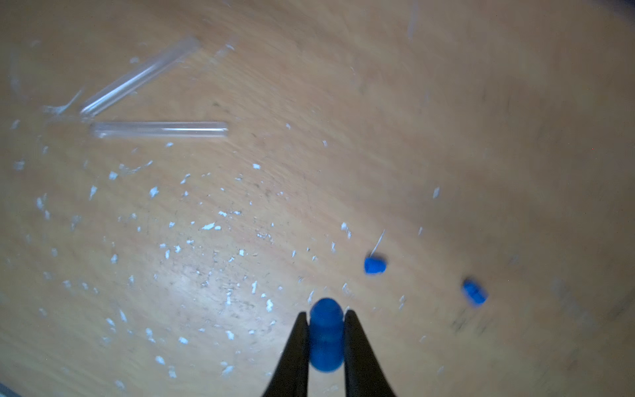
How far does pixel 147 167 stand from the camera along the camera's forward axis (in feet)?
0.83

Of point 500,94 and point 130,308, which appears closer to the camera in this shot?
point 130,308

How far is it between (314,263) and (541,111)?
316mm

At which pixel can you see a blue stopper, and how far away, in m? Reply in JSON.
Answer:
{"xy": [326, 334], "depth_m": 0.081}

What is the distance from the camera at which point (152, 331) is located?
0.776 ft

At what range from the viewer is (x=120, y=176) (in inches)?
9.86

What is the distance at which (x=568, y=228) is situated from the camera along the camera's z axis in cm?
25.2

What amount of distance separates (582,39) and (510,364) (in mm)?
373

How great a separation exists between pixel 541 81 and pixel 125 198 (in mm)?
505

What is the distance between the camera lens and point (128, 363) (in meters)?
0.23

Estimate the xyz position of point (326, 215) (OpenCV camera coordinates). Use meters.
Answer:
(0.006, 0.020, 0.250)

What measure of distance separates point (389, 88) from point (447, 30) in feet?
0.34

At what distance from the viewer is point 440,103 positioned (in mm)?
264

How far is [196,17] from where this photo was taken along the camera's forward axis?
26.9cm

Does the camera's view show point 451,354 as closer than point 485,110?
Yes

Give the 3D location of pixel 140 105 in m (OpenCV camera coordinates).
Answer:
(-0.211, -0.099, 0.258)

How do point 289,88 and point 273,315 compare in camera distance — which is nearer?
point 273,315

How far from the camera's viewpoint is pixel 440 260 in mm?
246
